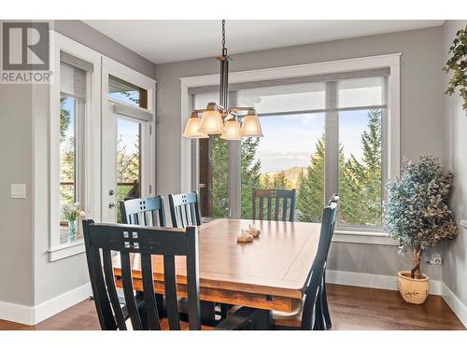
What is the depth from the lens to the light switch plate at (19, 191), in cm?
267.0
